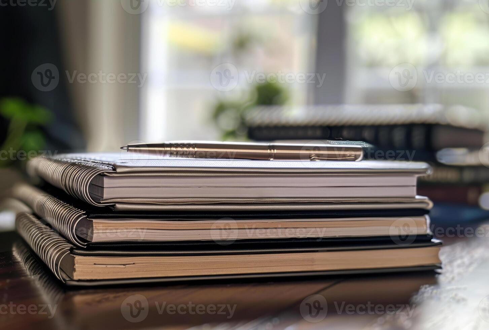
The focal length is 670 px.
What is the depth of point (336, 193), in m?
0.28
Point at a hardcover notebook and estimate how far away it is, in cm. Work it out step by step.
Position in the image: (218, 260)
Edge pixels: (39, 257), (438, 260)
Size in pixels = √((438 - 39)² + (260 - 257)²) = 399 px
Actual size ≈ 15.9 cm
Distance = focal length · actual size / size in pixels = 670 · 15.9 / 399 = 26.7 cm
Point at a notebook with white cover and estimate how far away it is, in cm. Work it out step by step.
Position in the image: (231, 183)
Edge pixels: (28, 168), (413, 185)
Size in pixels = √((413 - 28)² + (185 - 168)²) = 385 px
Actual size ≈ 15.5 cm
Distance = focal length · actual size / size in pixels = 670 · 15.5 / 385 = 27.0 cm
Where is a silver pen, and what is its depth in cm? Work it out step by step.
Position in the image: (250, 151)
Edge pixels: (123, 146), (361, 153)
Size in pixels = √((361 - 123)² + (153 - 146)²) = 238 px
Actual size ≈ 9.9 cm
Distance = focal length · actual size / size in pixels = 670 · 9.9 / 238 = 27.9 cm
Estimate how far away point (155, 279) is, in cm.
25.9
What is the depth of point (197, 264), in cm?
26.3
